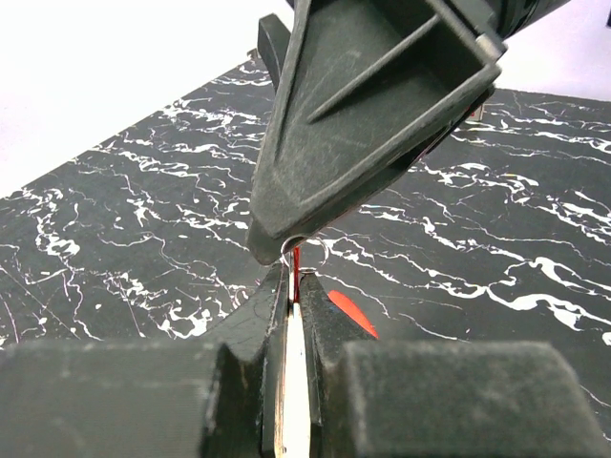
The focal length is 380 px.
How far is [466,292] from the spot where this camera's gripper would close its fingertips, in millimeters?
201

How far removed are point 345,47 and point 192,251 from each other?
28.9cm

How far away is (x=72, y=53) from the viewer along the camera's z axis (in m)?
0.536

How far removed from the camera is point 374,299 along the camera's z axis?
302mm

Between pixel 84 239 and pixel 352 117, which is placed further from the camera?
pixel 84 239

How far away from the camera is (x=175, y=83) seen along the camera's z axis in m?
0.687

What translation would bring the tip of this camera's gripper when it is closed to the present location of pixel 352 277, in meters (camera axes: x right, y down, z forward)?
(0.048, 0.020, 0.172)

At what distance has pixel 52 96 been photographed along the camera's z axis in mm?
531

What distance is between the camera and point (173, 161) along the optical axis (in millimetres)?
504

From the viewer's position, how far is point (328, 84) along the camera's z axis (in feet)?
0.374

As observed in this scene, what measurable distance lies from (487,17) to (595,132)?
43.3 centimetres

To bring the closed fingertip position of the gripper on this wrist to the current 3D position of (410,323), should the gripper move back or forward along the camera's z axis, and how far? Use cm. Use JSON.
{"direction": "forward", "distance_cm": 13.3}

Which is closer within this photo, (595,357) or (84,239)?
(595,357)

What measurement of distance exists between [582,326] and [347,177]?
0.847ft

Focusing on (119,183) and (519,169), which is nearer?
(519,169)

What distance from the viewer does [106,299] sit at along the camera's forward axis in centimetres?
33.6

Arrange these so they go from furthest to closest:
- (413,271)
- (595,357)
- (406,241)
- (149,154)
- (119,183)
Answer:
(149,154), (119,183), (406,241), (413,271), (595,357)

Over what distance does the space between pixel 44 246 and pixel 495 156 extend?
1.676 feet

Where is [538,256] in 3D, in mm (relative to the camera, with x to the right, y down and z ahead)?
(203, 21, 314)

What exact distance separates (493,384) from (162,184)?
476 millimetres

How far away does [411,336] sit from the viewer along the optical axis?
0.900 ft

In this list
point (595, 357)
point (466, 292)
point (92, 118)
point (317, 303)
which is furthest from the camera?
point (92, 118)

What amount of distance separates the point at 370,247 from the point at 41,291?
0.315 metres

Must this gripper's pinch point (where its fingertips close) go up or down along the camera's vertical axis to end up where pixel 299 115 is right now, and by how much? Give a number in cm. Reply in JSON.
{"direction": "up", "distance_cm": 5.3}

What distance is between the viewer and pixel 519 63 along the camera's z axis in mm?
551

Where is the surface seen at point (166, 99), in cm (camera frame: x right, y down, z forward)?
(-23.6, -23.7, 66.8)

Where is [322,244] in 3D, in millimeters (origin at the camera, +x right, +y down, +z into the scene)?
(22, 12, 354)
